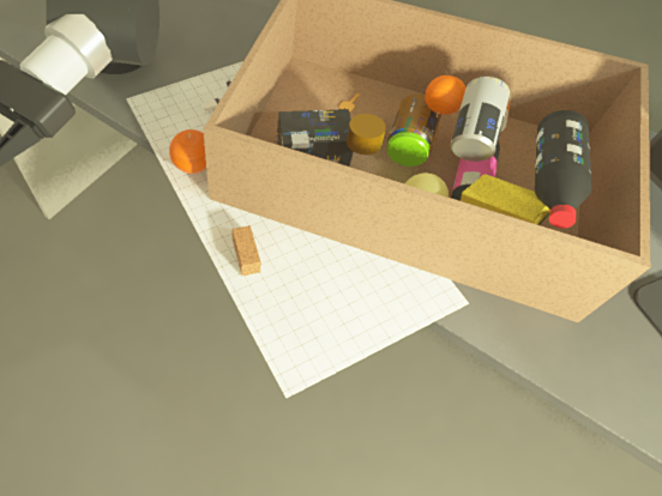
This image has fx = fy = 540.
Operator: Figure out whether the box at (246, 250) or the spot at pixel (375, 25) is nearer the camera.
Robot: the box at (246, 250)
Operator: Between the spot at pixel (58, 242) and the cylinder at (366, 133), what's closest to the camera?
Robot: the cylinder at (366, 133)
Operator: Say which is nearer to the lens: the spot at pixel (19, 101) or the spot at pixel (331, 222).
Robot: the spot at pixel (19, 101)
Operator: Find the depth of the spot at pixel (474, 56). (in cm)
Robot: 99.2 cm
Operator: In this image, which is closer: the spot at pixel (528, 403) or the bottle at (563, 165)?
Robot: the bottle at (563, 165)
Operator: Tell me the distance from the camera to the spot at pixel (181, 70). (in cm)
Robot: 104.2 cm
